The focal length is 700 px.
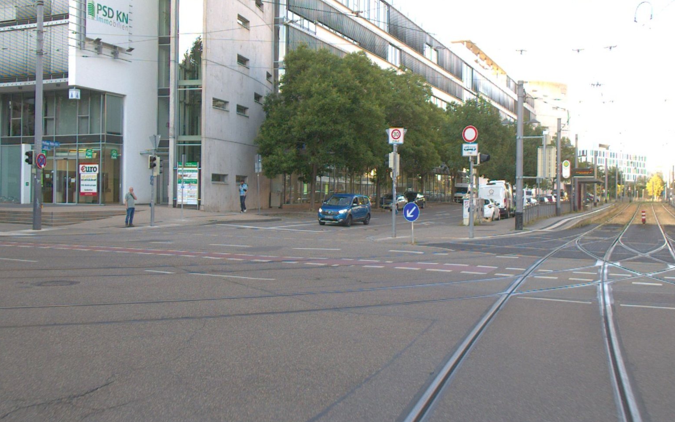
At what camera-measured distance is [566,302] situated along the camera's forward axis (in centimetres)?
1108

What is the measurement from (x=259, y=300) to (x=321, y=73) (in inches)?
1319

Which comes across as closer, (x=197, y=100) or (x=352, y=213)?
(x=352, y=213)

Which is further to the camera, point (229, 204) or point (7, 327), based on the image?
point (229, 204)

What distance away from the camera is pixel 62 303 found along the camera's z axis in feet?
33.6

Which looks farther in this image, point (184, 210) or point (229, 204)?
point (229, 204)

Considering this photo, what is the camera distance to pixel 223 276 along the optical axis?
14.3m

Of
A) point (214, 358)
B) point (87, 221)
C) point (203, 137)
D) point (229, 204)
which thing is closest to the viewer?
point (214, 358)

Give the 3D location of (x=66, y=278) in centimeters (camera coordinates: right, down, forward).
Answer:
(-523, 125, 1345)

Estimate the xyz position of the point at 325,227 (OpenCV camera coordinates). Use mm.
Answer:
(-685, 855, 38559)

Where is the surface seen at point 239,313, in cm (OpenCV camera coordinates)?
(-134, 134, 961)

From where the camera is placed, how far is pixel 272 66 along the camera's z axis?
2090 inches

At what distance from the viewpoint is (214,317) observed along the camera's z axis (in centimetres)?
929

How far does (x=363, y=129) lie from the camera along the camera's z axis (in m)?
47.6

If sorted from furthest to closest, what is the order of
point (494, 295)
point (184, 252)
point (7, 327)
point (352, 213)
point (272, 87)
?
point (272, 87) → point (352, 213) → point (184, 252) → point (494, 295) → point (7, 327)

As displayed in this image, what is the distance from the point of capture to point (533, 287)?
42.5ft

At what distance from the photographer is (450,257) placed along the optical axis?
63.5 feet

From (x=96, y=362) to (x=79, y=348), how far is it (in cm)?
85

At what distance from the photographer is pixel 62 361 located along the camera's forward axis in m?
6.69

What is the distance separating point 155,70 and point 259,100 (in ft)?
26.8

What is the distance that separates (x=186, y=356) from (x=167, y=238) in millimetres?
21302

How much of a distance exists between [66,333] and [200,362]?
2259 millimetres

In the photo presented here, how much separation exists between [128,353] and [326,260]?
11.3m
